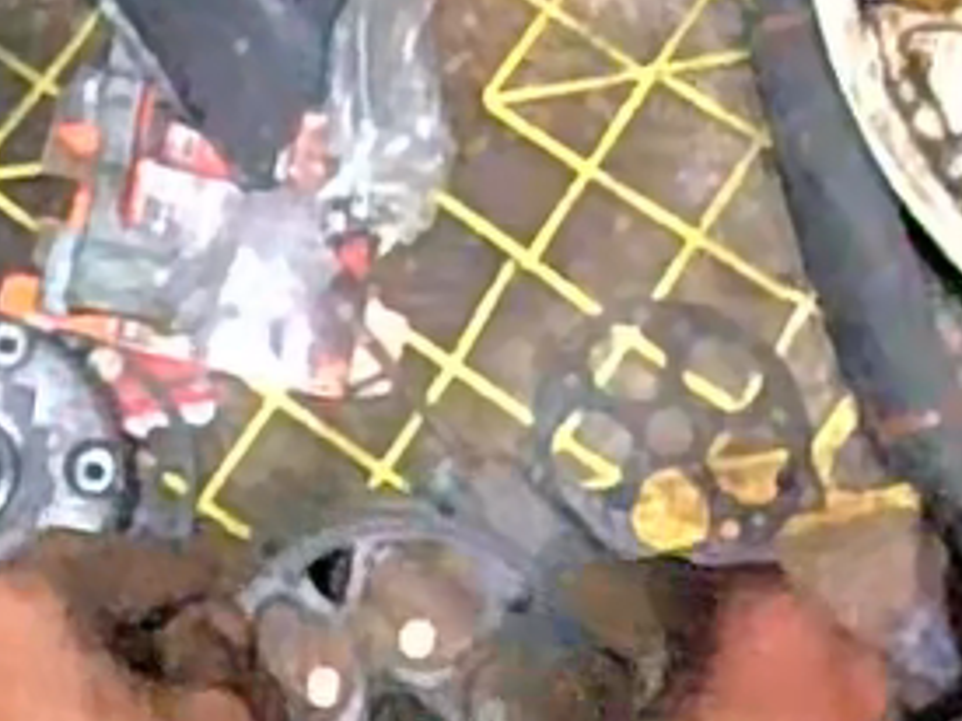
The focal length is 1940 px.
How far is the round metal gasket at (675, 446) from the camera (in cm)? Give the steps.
Opposite edges: (533, 430), (812, 430)
Physical size ~ 9.3 cm
Apparent size = 812 - 533 = 279 px
Distance from the camera = focal length * physical size / apparent size = 1940 * 9.3 / 279 = 64.7 cm
